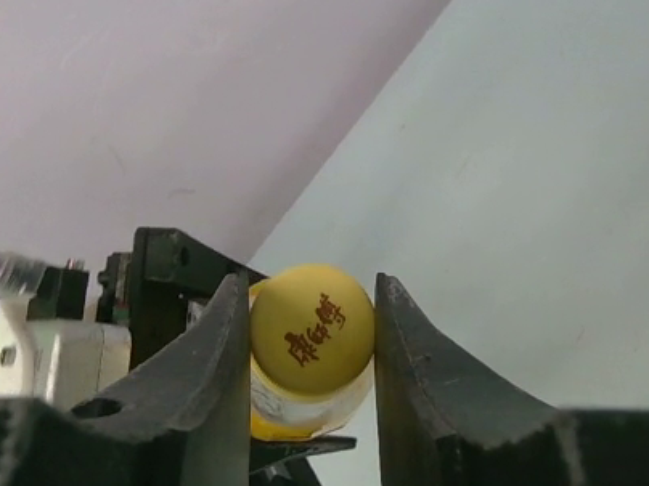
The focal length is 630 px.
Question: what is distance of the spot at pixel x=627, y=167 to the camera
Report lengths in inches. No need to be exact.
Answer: It's roughly 19 in from the lens.

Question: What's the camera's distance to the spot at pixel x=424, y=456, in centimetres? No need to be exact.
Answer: Somewhere near 6 cm.

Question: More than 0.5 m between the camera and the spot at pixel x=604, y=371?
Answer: No

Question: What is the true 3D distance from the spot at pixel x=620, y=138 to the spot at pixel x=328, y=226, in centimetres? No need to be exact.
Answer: Best guess: 35 cm.

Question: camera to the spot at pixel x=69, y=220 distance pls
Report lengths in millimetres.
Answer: 803 mm from the camera.

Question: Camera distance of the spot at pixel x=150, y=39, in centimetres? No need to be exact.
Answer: About 76 cm.

